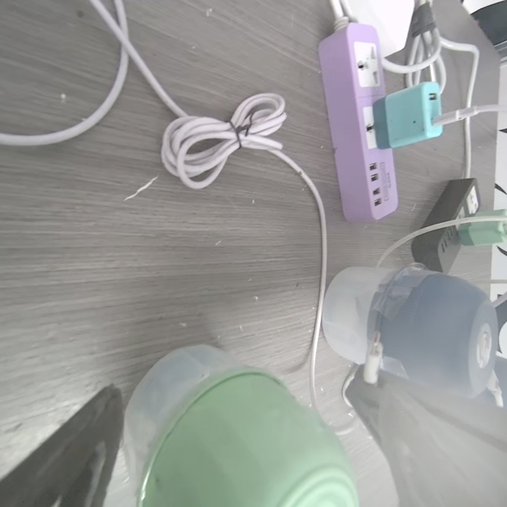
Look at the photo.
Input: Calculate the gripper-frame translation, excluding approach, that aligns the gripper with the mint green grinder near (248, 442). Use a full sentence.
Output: The gripper is lined up with the mint green grinder near (248, 442) once it moves 1 mm to the right and 18 mm down.
